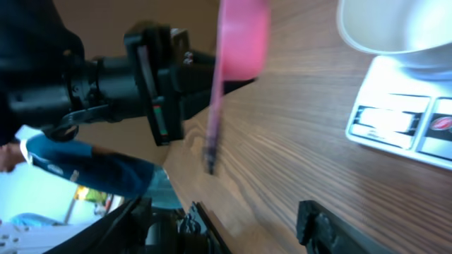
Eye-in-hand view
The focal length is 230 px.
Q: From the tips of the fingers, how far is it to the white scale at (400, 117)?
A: 9.4 inches
